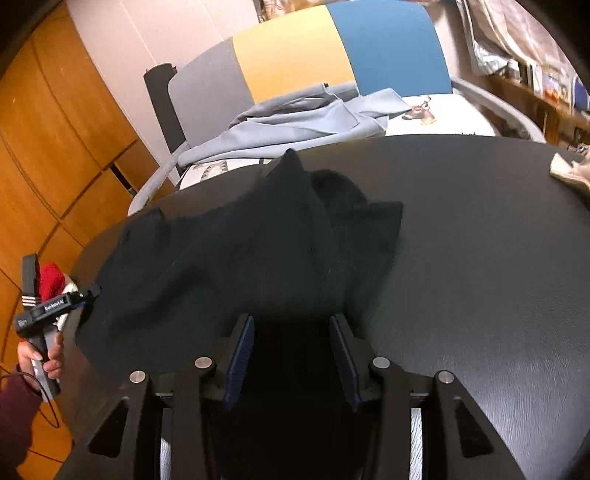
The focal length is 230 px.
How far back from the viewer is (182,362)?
0.499ft

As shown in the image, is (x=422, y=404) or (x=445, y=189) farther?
(x=445, y=189)

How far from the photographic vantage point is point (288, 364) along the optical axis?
137 millimetres

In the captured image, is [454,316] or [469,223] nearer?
[454,316]

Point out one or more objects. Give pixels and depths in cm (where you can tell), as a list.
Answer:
- beige cloth [572,170]
- light blue garment [295,122]: 58.5 cm
- black garment [258,255]
- dark round table [479,259]: 12.9 cm

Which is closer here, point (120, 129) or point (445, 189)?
point (445, 189)

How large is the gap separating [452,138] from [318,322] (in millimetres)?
316

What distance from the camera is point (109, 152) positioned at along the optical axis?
87.9cm

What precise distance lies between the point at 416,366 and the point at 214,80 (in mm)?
988

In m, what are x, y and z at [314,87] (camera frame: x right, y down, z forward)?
(0.077, -0.502, 0.530)

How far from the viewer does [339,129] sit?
0.50 m

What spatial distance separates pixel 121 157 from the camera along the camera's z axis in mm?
963

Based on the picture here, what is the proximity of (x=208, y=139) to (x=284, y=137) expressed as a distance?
451 mm

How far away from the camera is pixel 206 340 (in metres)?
0.16

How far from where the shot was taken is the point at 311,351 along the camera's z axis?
0.450 feet

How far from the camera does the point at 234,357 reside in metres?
0.08

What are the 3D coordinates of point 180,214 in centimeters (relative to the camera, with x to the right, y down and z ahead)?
(-18.5, -7.5, 35.4)

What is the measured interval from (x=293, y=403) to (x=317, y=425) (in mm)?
22
